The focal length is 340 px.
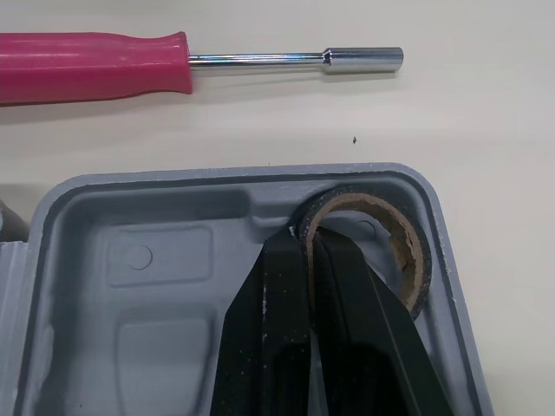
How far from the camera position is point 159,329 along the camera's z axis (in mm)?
97

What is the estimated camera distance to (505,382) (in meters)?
0.106

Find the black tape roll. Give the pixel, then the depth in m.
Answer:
[409, 252], 0.098 m

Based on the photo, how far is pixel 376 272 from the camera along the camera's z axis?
10.7 centimetres

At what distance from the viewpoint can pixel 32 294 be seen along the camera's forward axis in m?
0.087

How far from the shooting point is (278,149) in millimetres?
127

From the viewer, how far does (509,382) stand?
0.106 metres

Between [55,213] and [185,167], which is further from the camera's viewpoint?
[185,167]

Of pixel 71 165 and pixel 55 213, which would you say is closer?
pixel 55 213

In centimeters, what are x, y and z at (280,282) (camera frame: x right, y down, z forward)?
(0.0, 1.4, 6.7)

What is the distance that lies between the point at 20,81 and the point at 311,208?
0.355 feet

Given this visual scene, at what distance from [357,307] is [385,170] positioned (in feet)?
0.181

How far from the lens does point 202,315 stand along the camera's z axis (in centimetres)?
9.9

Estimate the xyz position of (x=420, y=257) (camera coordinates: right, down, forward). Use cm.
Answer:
(4.1, 1.4, 9.7)

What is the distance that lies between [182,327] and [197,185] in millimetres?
42

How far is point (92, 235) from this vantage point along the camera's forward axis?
0.104 metres

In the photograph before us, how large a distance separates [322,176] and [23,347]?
9.1cm

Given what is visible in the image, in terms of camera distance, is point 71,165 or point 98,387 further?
point 71,165
